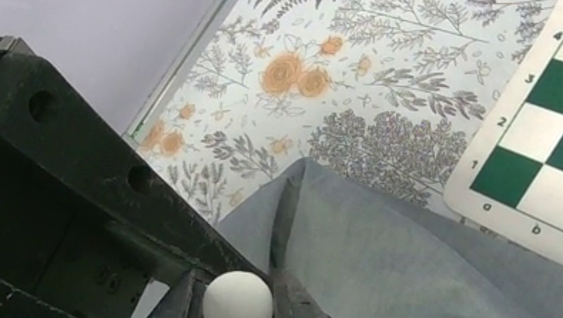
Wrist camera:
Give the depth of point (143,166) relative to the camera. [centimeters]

Depth: 16.4 cm.

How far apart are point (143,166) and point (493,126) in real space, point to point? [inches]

approx 14.2 in

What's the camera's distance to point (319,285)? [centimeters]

It's 44.0 cm away.

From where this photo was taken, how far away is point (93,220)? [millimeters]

The camera is 167 mm from point (93,220).

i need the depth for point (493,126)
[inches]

That's 18.4 in.

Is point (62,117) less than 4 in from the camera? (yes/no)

no

